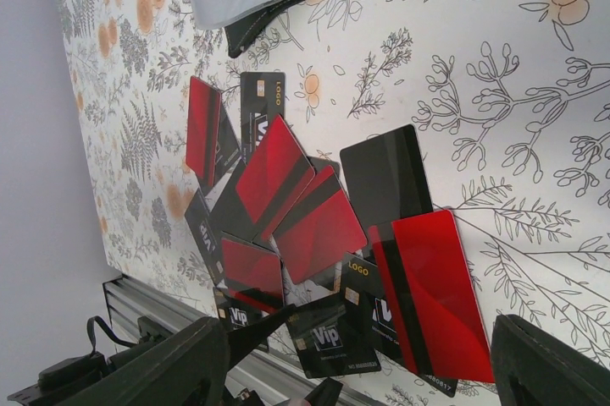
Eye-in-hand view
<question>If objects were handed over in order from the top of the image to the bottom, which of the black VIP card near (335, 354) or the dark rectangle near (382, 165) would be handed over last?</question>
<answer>the black VIP card</answer>
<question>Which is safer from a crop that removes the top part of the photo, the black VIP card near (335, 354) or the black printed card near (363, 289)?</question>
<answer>the black VIP card</answer>
